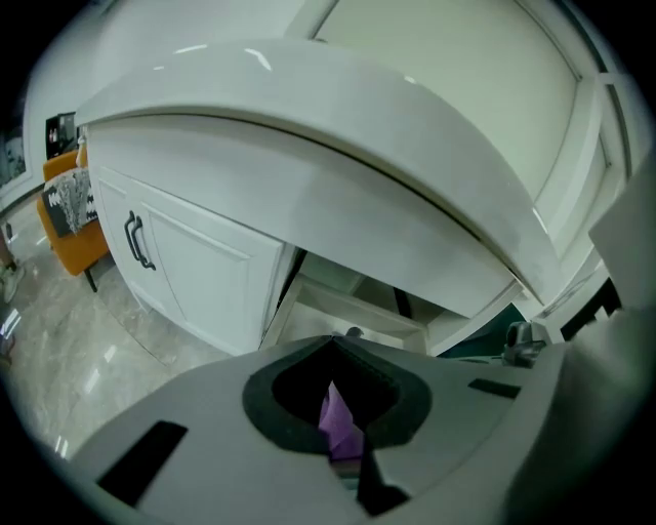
Between point 241,198 and the drawer @ 347,319, the one closer to the camera is point 241,198.
Of point 424,287 and point 269,299, the one nearer the lens is point 424,287.
The depth of point 249,293 is 7.9 inches.
By my estimate, point 260,251 is 6.1 inches from the camera.
